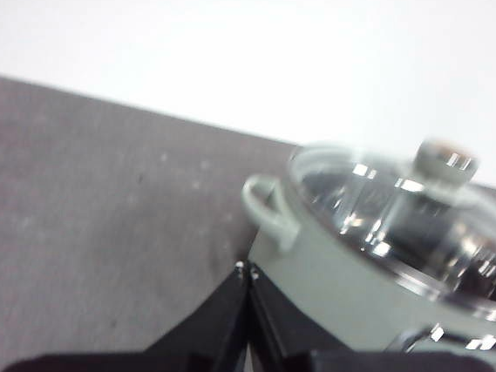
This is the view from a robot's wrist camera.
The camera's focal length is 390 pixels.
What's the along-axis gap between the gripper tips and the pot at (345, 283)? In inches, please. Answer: Close to 4.4 in.
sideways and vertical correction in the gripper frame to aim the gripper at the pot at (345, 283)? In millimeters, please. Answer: The gripper should go 66 mm right and 75 mm down.
